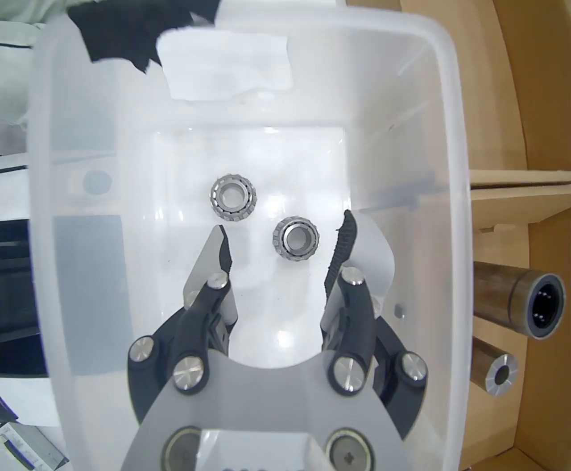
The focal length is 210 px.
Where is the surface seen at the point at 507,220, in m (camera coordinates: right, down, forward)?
(0.212, -0.006, 0.180)

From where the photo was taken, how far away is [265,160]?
18.5cm

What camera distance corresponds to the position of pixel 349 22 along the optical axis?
9.5cm

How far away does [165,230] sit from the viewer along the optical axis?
0.581 ft

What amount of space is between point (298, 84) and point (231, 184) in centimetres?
8.4

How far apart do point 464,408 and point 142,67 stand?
0.820 ft

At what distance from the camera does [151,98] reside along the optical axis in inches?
5.50

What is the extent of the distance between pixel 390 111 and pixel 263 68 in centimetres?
8.6

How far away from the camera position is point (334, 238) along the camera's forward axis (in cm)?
19.1

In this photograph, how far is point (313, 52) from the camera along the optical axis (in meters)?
0.11

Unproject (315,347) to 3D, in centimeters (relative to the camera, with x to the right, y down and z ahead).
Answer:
(3.4, 11.0, 19.2)

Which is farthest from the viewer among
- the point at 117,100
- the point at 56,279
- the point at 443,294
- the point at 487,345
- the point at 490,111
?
the point at 490,111

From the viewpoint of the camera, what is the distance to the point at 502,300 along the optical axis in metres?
0.15

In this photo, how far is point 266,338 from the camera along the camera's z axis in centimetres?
18.7

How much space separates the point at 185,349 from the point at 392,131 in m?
0.16

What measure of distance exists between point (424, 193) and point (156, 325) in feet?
0.72

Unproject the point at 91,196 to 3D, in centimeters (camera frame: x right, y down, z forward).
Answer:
(-15.2, -2.5, 16.9)

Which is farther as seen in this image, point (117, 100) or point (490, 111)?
point (490, 111)

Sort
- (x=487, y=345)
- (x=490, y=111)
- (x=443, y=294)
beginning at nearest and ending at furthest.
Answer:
(x=443, y=294) < (x=487, y=345) < (x=490, y=111)

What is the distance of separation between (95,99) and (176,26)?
0.07 m

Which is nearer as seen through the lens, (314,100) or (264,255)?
(314,100)

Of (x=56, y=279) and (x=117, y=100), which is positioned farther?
(x=117, y=100)

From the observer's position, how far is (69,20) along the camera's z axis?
7.9 cm
